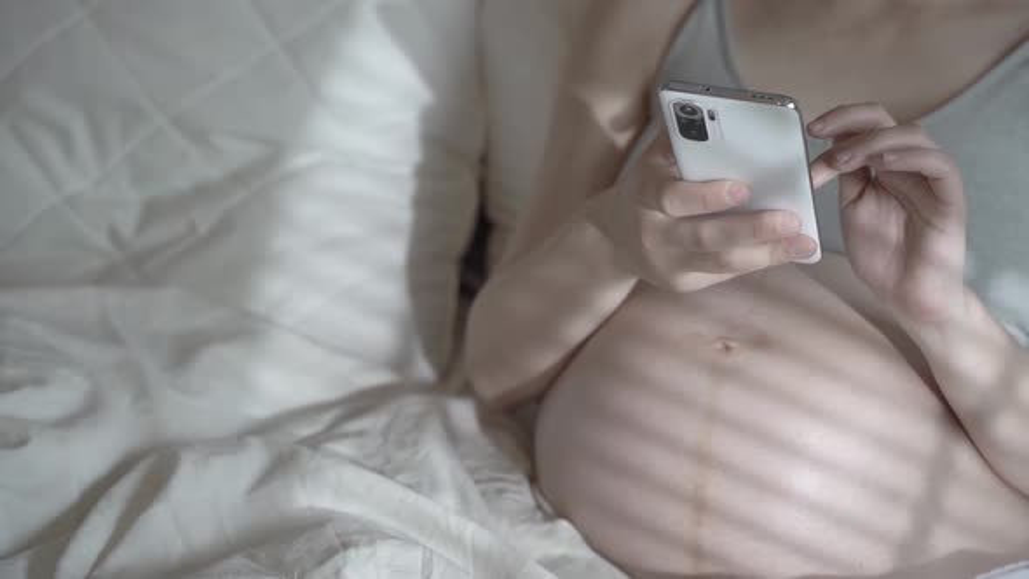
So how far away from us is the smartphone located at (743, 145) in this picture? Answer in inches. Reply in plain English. The camera sees the smartphone located at (743, 145) at a depth of 41.0 inches.
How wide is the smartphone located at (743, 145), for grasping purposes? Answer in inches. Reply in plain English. For the smartphone located at (743, 145), the width is 2.6 inches.
